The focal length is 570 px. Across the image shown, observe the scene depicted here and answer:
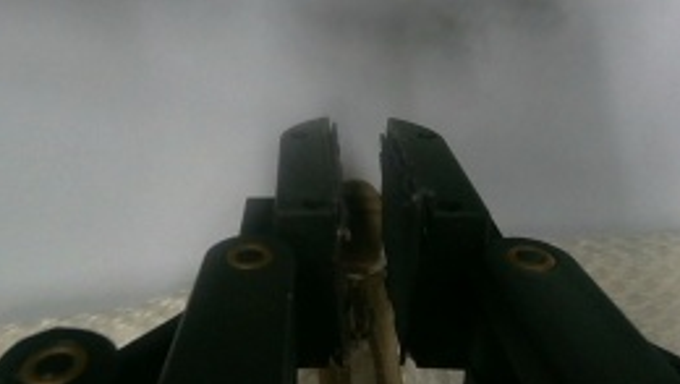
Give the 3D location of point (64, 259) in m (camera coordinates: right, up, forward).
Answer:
(-0.059, -0.014, 0.118)

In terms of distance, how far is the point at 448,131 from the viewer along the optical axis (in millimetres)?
129

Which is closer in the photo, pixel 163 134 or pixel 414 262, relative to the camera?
pixel 414 262

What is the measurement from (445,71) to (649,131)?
4.8 centimetres

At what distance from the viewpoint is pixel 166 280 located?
11.9cm

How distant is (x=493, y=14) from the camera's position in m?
0.13

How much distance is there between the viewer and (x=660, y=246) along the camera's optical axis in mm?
128

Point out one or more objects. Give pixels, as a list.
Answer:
- tan cord (362, 223)

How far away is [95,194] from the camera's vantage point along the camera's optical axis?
12.1 cm

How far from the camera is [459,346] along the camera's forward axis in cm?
7.9

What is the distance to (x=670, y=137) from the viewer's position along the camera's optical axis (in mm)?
133

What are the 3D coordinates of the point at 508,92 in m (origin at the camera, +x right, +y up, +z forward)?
(0.038, 0.023, 0.131)

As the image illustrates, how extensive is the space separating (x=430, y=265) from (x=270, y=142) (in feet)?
0.20

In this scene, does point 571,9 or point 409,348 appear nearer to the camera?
point 409,348

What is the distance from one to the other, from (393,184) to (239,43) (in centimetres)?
5.9

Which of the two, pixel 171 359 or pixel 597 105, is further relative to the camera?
pixel 597 105

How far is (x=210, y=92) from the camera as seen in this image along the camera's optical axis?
0.411 feet

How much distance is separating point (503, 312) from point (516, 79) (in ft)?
0.26
